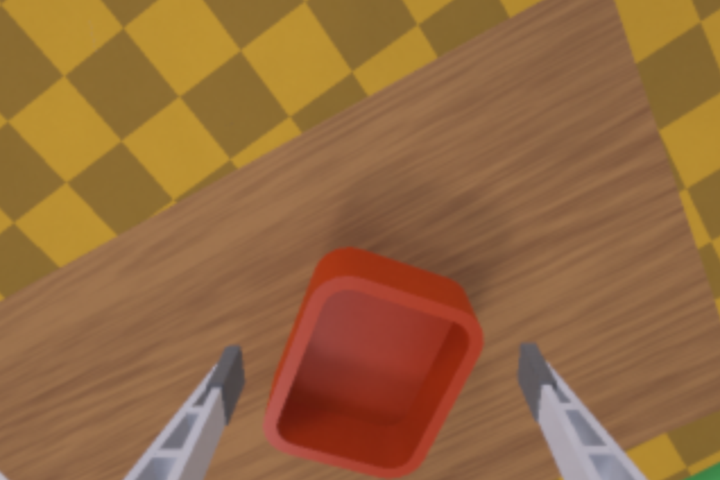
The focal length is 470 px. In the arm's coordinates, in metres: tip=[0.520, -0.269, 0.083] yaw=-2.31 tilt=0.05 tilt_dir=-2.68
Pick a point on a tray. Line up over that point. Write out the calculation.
Tray: at (372, 365)
Going straight down, the gripper lands at: (371, 244)
Error right in the image ≈ -0.001 m
Error up in the image ≈ -0.075 m
Image right, in the arm's axes = (cos(yaw), sin(yaw)) = (cos(-2.31), sin(-2.31)) = (-0.674, -0.739)
Image up, in the arm's axes = (-sin(yaw), cos(yaw)) = (0.739, -0.674)
Move = error right · image right + error up · image up = -0.001 · (-0.674, -0.739) + (-0.075) · (0.739, -0.674) = (-0.055, 0.051) m
Target = tip + move = (0.520, -0.269) + (-0.055, 0.051) = (0.465, -0.218) m
Length of the move = √((-0.055)² + 0.051²) = 0.075 m
Lined up before the move (within 0.02 m)? 0.075 ≥ 0.02, so no
